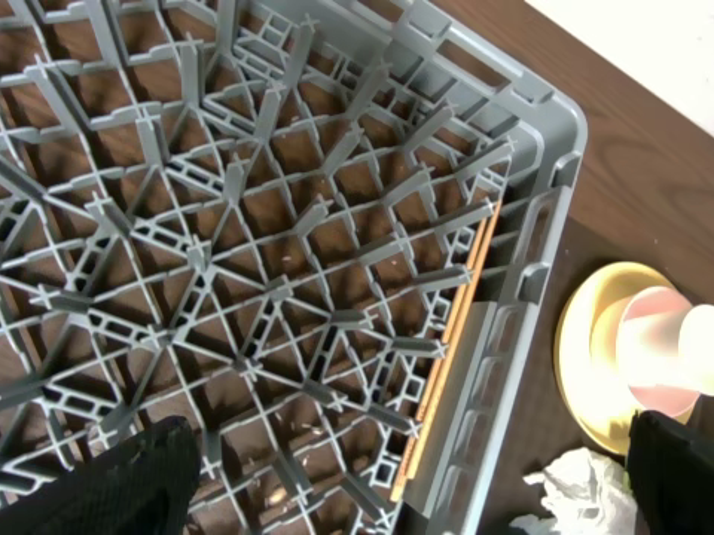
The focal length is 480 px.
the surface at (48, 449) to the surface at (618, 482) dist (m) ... 0.450
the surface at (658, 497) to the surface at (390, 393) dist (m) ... 0.305
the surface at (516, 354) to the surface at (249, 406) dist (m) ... 0.192
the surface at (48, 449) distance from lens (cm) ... 31.1
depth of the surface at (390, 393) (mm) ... 378
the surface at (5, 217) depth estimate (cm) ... 31.9
